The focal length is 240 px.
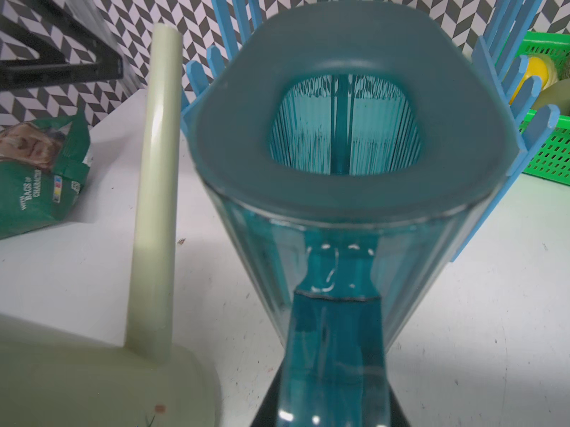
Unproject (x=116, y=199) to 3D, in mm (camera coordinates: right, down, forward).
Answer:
(-254, -20, 389)

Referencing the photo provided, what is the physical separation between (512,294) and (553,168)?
0.629ft

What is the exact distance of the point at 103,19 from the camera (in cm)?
54.4

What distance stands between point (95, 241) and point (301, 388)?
395 mm

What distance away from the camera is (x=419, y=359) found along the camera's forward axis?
0.694 ft

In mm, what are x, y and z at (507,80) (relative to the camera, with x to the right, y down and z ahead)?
(197, -110, 197)

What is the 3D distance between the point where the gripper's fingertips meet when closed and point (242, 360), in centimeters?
17.2

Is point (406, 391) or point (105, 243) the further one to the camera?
point (105, 243)

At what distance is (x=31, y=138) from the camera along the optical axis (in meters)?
0.371

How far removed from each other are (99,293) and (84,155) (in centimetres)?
22.1

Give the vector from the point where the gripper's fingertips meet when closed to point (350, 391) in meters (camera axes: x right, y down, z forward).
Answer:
(-0.001, -0.023, -0.050)

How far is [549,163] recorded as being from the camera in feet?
0.955

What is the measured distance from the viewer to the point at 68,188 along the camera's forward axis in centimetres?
37.3

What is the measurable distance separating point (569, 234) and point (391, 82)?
1.242ft

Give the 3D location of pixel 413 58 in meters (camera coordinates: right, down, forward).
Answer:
(0.036, -0.040, 0.065)

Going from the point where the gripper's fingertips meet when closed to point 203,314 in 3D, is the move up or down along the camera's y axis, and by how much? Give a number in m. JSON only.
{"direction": "down", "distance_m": 0.049}

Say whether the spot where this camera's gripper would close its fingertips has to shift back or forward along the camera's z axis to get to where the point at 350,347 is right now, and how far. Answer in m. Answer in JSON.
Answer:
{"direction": "back", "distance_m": 0.047}

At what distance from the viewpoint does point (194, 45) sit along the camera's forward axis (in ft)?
1.723

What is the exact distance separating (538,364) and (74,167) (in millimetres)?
608

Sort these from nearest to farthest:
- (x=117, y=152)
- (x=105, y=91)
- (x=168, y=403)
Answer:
(x=168, y=403)
(x=117, y=152)
(x=105, y=91)

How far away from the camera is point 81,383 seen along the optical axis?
0.128 m

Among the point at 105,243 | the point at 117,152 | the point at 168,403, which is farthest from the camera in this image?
the point at 117,152

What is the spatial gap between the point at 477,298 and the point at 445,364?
0.078 m

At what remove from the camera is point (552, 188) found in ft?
0.996

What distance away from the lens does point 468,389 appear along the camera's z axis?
0.634 ft

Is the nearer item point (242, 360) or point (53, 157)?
point (242, 360)
